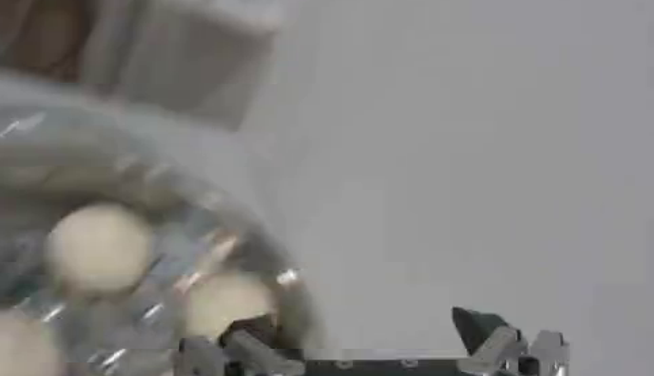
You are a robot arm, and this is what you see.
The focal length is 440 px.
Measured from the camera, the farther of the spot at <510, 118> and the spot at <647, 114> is the spot at <510, 118>.
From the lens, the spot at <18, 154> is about 32 cm away.
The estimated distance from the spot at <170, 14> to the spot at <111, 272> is 96 cm.
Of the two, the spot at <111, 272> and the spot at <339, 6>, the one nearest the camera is the spot at <111, 272>.
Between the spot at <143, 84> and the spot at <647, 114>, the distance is 118 cm.
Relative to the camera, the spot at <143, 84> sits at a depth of 123 cm.
